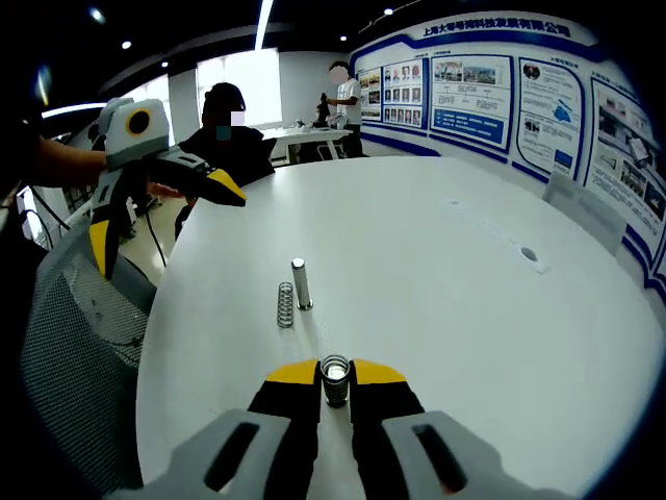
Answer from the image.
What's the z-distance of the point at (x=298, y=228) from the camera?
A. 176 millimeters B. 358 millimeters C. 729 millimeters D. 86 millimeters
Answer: B. 358 millimeters
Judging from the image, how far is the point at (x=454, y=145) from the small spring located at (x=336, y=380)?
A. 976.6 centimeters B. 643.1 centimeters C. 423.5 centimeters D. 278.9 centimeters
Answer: D. 278.9 centimeters
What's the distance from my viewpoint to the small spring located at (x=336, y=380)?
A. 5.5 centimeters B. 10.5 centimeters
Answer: B. 10.5 centimeters
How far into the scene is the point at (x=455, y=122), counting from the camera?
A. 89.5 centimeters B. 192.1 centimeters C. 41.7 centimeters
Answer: B. 192.1 centimeters
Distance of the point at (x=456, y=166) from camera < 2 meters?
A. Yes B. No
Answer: A. Yes
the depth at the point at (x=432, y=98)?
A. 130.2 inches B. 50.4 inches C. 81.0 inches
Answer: C. 81.0 inches
